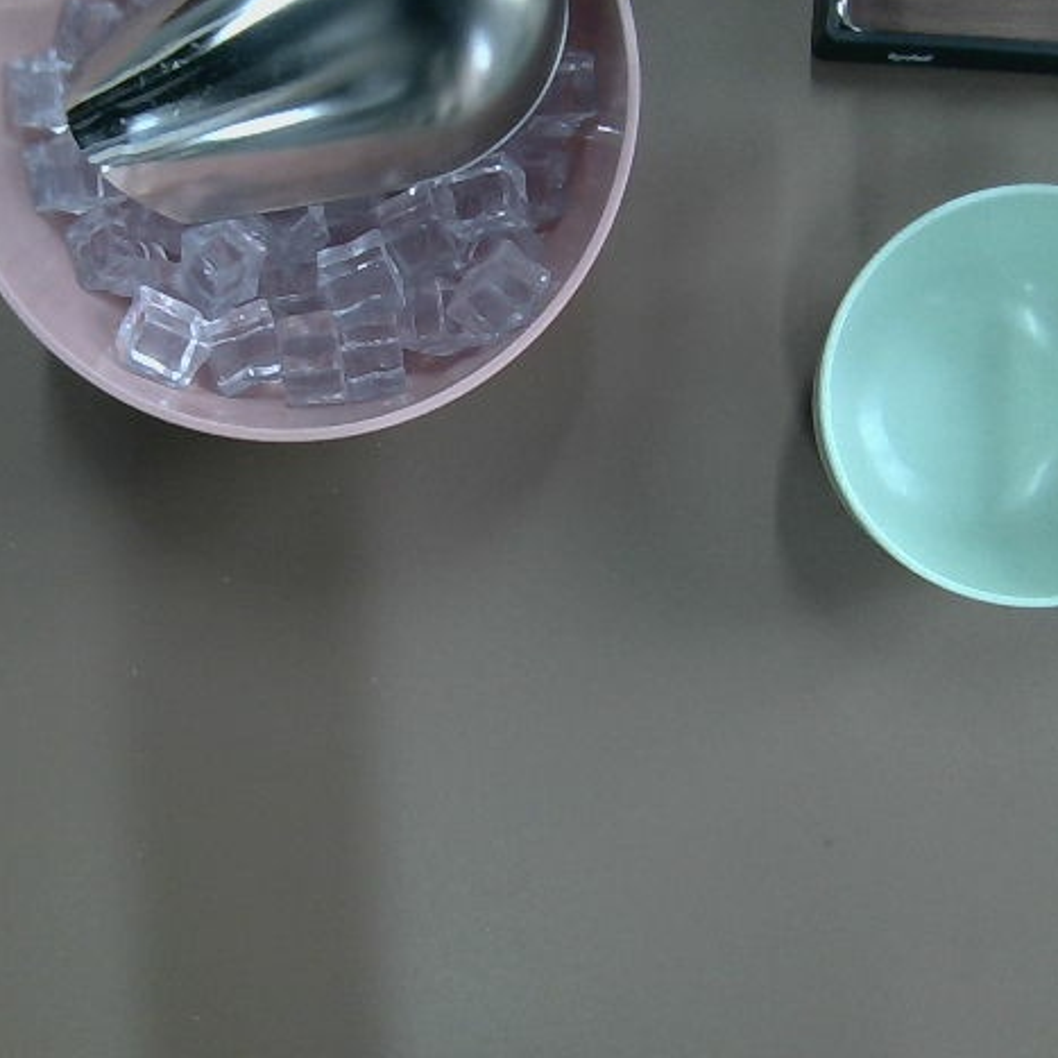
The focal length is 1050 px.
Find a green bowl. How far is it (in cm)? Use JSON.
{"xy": [1000, 377], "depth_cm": 37.5}
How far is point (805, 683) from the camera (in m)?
0.385
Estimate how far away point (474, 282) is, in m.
0.328
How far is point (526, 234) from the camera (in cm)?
32.9
